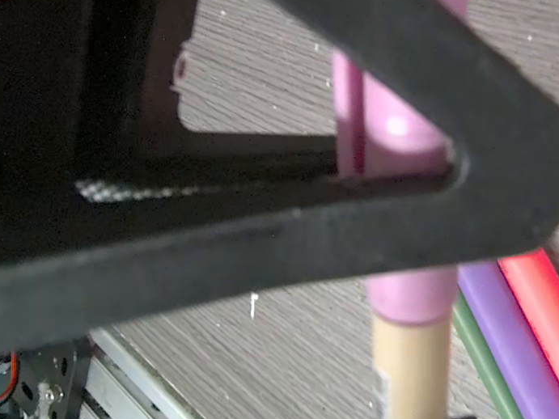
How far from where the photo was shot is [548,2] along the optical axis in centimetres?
16.3

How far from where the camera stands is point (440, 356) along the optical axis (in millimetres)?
83

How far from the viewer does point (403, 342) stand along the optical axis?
8.3 centimetres

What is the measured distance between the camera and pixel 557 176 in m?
0.056

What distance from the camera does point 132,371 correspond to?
0.351 m

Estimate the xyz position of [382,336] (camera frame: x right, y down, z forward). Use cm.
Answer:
(1.6, 1.8, 8.5)

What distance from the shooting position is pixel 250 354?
28.1 centimetres

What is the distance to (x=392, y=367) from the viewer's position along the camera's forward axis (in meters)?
0.085

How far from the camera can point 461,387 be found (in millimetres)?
201

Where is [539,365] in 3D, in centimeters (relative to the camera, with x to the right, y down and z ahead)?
(8.3, 4.7, 16.5)

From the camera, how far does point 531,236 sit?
0.193 ft

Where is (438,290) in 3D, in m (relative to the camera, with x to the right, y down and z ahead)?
(0.024, 0.011, 0.079)
